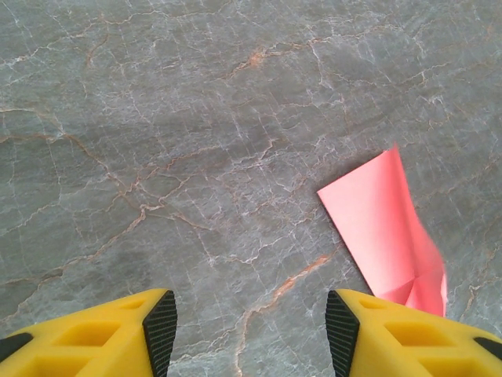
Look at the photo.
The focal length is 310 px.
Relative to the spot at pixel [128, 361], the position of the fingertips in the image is higher.
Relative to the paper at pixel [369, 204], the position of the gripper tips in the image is lower.
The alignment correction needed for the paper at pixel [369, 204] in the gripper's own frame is 97 millimeters to the right and 50 millimeters down.
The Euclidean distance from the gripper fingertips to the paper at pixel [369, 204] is 190 millimeters.
